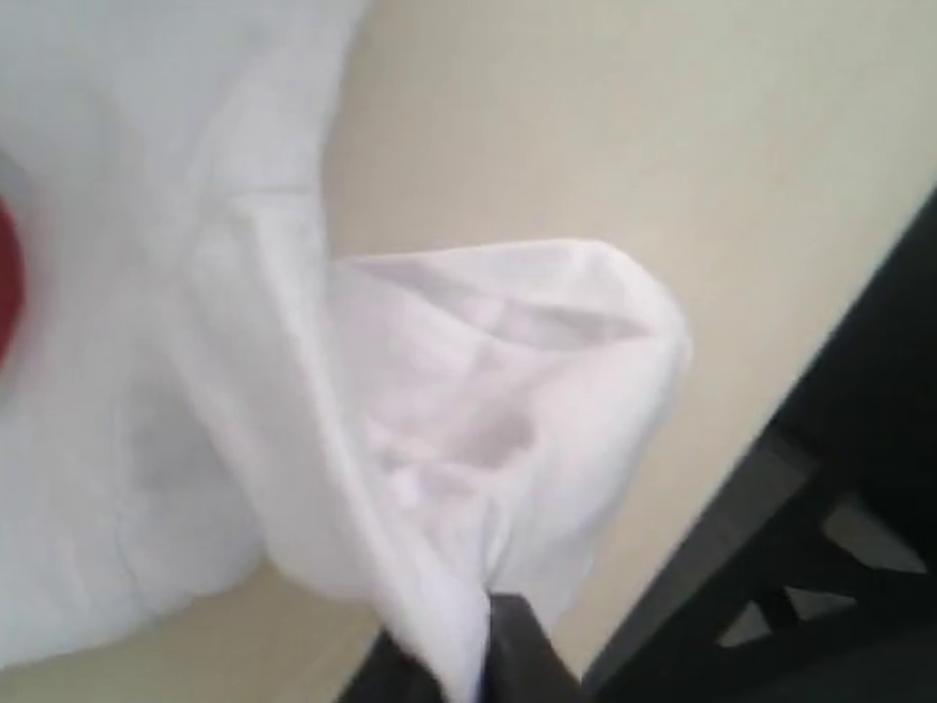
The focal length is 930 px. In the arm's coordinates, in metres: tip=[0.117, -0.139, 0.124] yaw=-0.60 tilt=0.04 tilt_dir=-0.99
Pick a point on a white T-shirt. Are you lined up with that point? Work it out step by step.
White T-shirt: at (481, 379)
Going straight down, the gripper lands at: (445, 360)
Gap right in the image ≈ 0.009 m
Gap up in the image ≈ -0.005 m
Image right, in the arm's axes = (cos(yaw), sin(yaw)) = (cos(-0.60), sin(-0.60)) = (0.825, -0.565)
Image up, in the arm's axes = (-sin(yaw), cos(yaw)) = (0.565, 0.825)
Move = gap right · image right + gap up · image up = 0.009 · (0.825, -0.565) + (-0.005) · (0.565, 0.825) = (0.005, -0.009) m
Goal = tip + move = (0.117, -0.139) + (0.005, -0.009) = (0.122, -0.148) m
Length of the move = √(0.005² + (-0.009)²) = 0.010 m
Lined up (within 0.02 m)? 0.010 < 0.02, so yes
